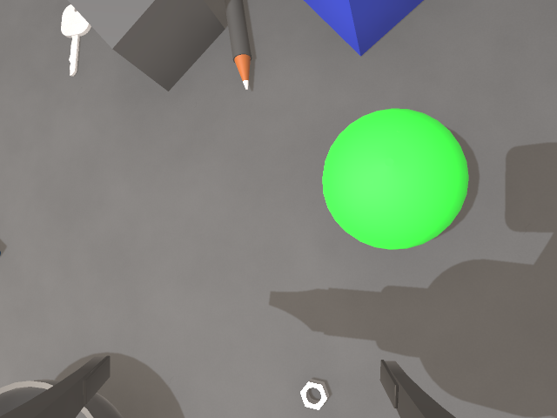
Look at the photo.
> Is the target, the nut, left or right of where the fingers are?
Right.
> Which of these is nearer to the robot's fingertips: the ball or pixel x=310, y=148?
The ball.
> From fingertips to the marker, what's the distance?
20.2 centimetres.
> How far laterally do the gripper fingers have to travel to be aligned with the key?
14.4 centimetres left.
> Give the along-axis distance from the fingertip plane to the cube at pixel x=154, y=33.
11.2 centimetres.
